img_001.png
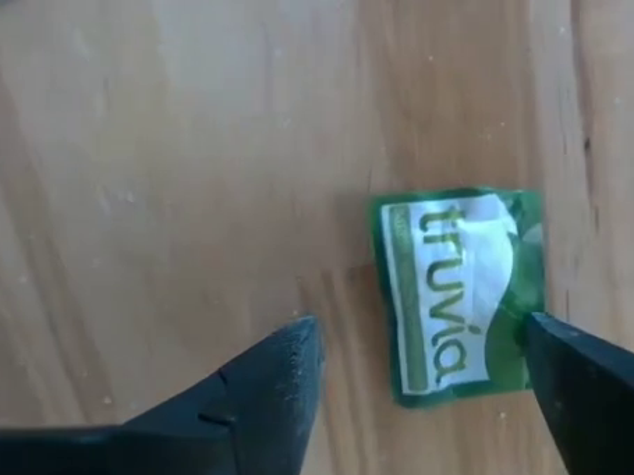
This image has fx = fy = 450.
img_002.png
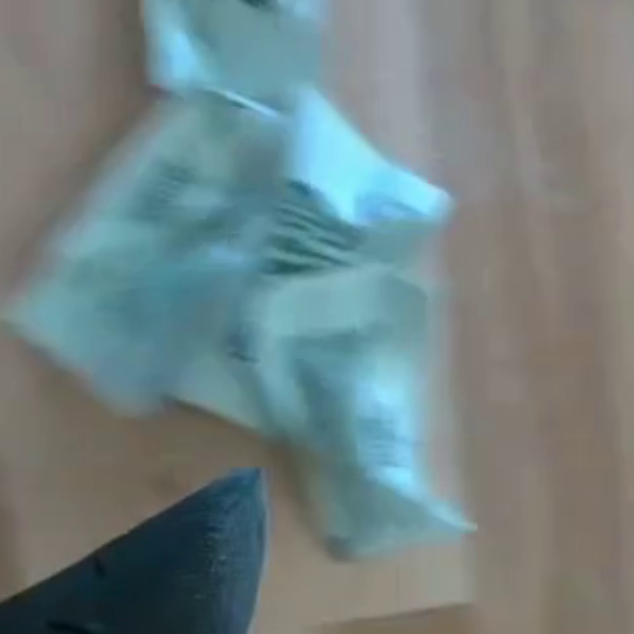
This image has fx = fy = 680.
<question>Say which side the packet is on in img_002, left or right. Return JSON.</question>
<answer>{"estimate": "left"}</answer>
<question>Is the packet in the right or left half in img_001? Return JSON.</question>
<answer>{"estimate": "right"}</answer>
